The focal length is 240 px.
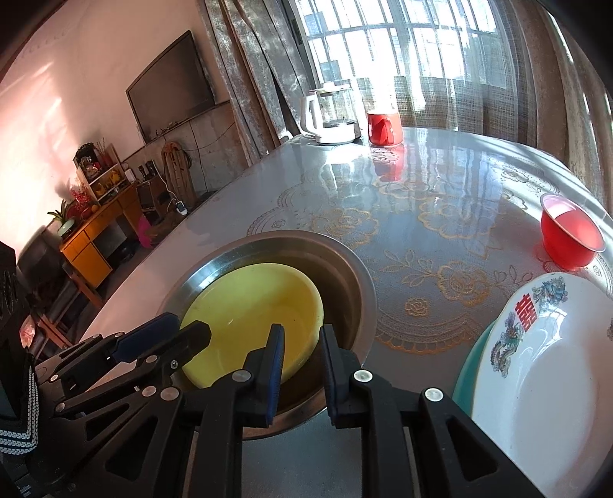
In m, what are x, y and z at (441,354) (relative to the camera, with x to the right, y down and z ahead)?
(0.106, 0.065, 0.147)

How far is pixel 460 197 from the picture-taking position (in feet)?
0.935

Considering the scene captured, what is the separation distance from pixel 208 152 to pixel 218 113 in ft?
1.052

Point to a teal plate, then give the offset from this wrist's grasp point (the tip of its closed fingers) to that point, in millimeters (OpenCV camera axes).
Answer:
(467, 372), offset (111, 33, -12)

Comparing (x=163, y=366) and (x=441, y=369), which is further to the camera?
(x=441, y=369)

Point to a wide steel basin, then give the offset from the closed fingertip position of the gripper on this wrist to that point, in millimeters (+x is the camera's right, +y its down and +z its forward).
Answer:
(360,276), offset (39, -31, 25)

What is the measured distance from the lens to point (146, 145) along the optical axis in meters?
1.591

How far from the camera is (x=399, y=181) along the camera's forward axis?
0.353 metres

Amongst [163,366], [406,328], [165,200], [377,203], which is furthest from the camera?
[165,200]

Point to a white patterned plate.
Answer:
(544, 364)

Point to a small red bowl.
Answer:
[571,238]

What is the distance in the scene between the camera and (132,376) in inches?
3.16

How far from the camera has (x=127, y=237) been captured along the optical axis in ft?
7.897

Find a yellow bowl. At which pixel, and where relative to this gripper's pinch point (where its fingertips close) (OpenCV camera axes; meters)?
(249, 307), offset (-0.047, -0.002, 0.074)

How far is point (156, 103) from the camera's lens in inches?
48.30

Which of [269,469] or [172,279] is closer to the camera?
[269,469]

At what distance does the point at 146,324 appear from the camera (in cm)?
13.7

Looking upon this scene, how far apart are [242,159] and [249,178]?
1033 mm

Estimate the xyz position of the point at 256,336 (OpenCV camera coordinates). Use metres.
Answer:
(-0.037, 0.057, 0.187)

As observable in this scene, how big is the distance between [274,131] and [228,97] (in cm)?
48.0

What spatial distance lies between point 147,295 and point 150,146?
2087 mm

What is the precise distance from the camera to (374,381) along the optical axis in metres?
0.073
